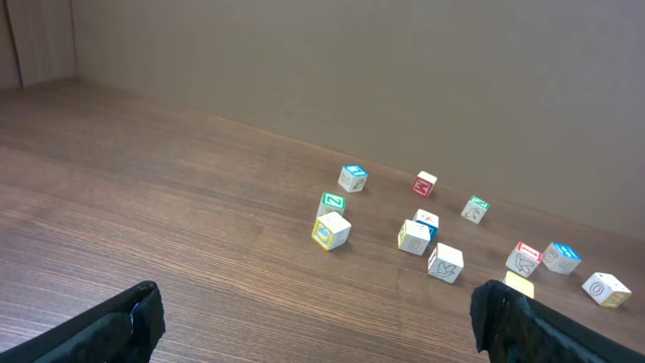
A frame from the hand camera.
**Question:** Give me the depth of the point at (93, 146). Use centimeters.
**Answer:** 43.7

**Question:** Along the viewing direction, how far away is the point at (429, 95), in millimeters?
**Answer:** 563

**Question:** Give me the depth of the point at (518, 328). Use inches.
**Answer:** 3.1

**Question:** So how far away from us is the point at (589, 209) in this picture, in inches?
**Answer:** 24.5

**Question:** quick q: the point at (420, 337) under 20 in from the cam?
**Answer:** Yes

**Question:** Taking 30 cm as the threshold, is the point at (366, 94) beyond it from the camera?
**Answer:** Yes

